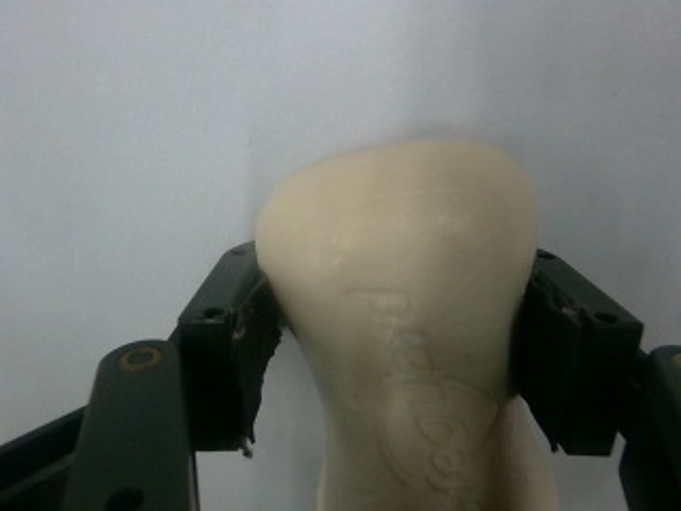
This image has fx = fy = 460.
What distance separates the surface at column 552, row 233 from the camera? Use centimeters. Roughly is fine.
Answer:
11 centimeters
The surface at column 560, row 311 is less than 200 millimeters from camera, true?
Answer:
yes
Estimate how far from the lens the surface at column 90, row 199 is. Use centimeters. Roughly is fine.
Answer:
11 centimeters
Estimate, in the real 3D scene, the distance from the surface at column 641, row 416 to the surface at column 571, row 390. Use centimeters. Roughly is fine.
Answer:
1 centimeter
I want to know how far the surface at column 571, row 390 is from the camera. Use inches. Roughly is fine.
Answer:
3 inches
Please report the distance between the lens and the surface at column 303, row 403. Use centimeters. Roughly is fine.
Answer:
12 centimeters
